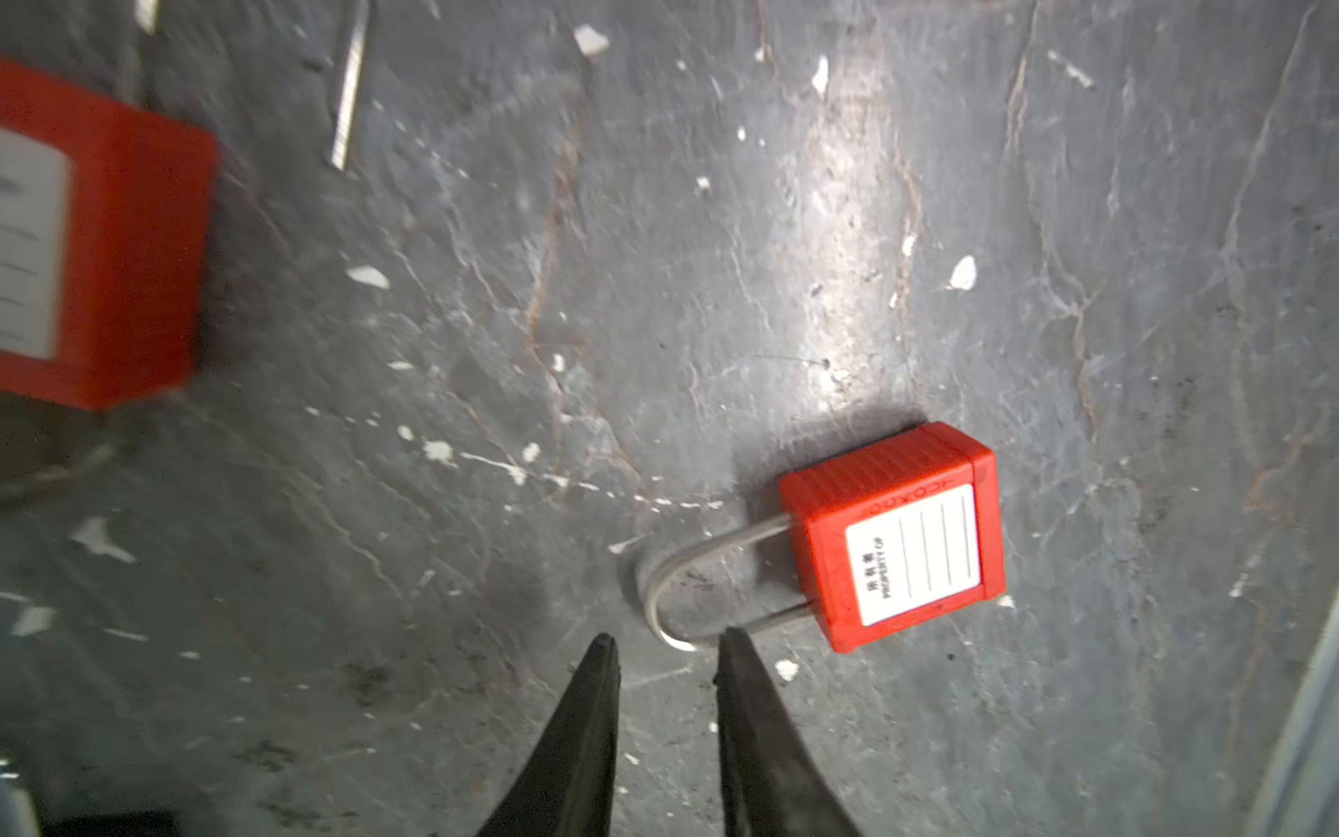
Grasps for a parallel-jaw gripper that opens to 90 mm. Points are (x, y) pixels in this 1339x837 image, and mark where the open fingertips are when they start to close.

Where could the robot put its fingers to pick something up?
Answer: [[718, 599], [1029, 465]]

